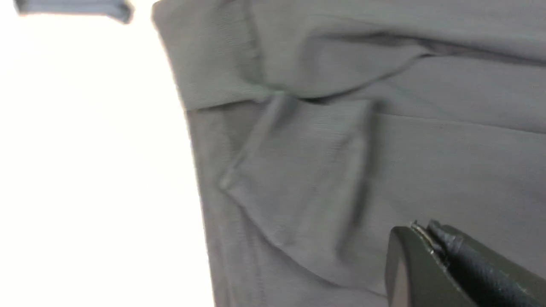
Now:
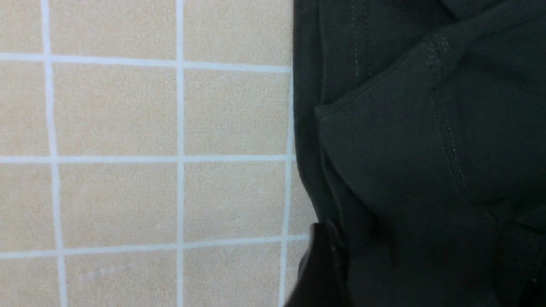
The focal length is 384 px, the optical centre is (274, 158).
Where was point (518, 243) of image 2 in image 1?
on the gripper
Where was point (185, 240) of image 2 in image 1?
out of view
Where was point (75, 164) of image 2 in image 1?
out of view
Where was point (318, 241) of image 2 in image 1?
on the gripper
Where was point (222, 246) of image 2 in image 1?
out of view
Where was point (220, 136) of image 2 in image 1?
out of view
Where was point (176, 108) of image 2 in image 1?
out of view
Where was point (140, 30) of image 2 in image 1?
out of view
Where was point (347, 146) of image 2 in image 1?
out of view
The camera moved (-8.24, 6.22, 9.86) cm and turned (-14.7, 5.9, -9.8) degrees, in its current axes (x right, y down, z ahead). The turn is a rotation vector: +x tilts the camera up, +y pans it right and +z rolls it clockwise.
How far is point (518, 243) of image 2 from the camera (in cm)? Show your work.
Same point in image 1: it moves with the camera, so can't triangulate
Estimated depth ≈ 11.2 cm
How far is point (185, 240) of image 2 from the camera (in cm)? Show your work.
Same point in image 1: out of view, so can't triangulate
Estimated depth ≈ 16.9 cm
